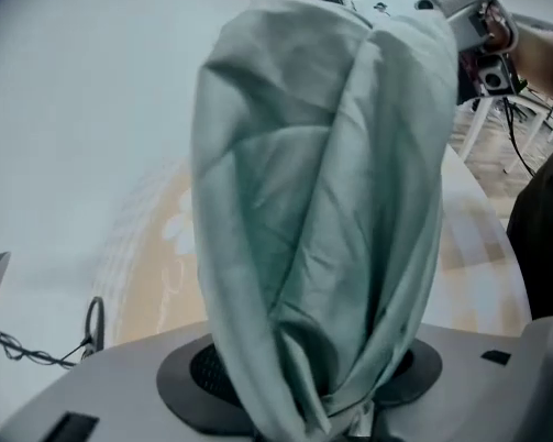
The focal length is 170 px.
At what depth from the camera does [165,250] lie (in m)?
0.296

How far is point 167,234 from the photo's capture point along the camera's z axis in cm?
31.6

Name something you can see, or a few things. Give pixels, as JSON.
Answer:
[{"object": "umbrella", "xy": [323, 198]}]

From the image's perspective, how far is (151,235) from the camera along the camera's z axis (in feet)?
1.120

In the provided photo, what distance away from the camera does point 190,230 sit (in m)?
0.294

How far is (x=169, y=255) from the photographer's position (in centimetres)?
28.3

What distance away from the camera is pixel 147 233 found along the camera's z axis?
1.152 ft

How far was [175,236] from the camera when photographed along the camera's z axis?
30.2cm
